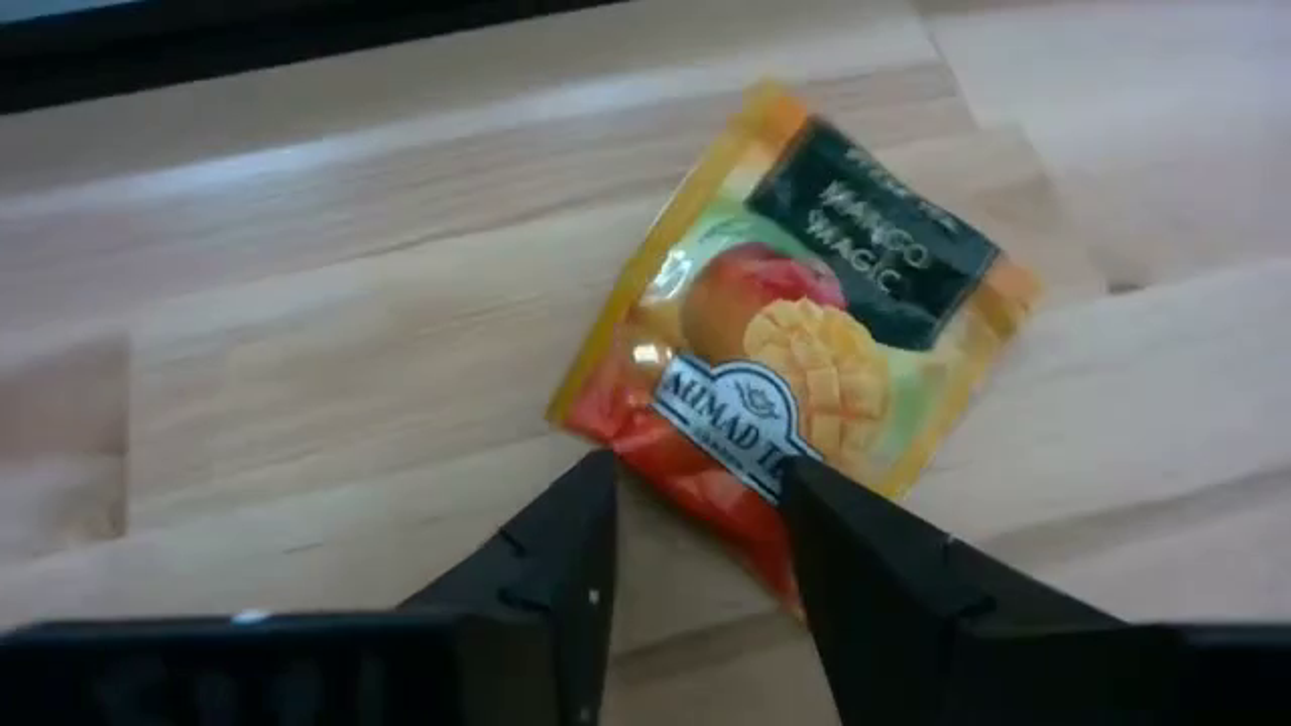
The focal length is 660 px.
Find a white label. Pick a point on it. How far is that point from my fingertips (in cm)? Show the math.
Where the fingertips would meet: pixel (711, 483), depth ≈ 11.0 cm
White label: pixel (729, 404), depth ≈ 11.4 cm
Ahead = object depth - fingertip depth = 11.4 - 11.0 = 0.4 cm
Right of the fingertips ≈ 0.3 cm
Down from the fingertips ≈ -1.3 cm
Total distance = √(ahead² + right² + down²) = √(0.4² + 0.3² + (-1.3)²) = 1.4 cm
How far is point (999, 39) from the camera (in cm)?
15.8
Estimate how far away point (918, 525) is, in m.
0.079
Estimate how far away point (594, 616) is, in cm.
7.9
